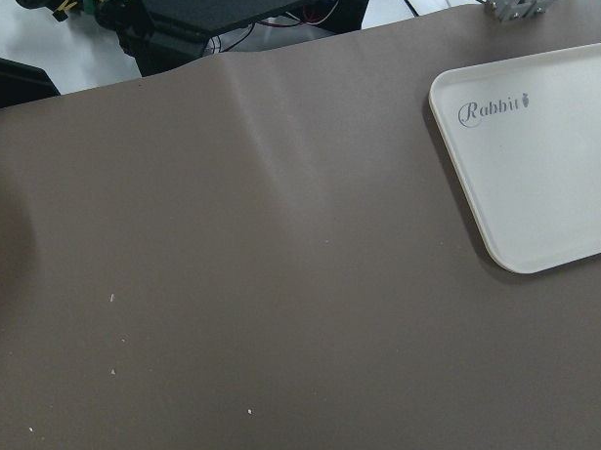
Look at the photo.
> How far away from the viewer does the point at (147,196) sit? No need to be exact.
In this image, the depth of the point at (147,196) is roughly 0.41m.
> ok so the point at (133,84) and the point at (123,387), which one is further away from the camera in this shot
In this photo, of the point at (133,84) and the point at (123,387), the more distant one is the point at (133,84).
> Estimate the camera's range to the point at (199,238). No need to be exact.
Relative to the camera, the point at (199,238) sits at a depth of 0.40m.
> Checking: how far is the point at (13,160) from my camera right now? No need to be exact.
In camera coordinates, the point at (13,160) has a depth of 0.40m.
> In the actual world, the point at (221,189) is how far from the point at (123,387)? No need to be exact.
Straight-line distance, the point at (221,189) to the point at (123,387): 0.18m.
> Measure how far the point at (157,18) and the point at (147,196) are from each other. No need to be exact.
As the crow flies, the point at (157,18) to the point at (147,196) is 0.18m.
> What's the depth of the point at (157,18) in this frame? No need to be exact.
The point at (157,18) has a depth from the camera of 0.44m.
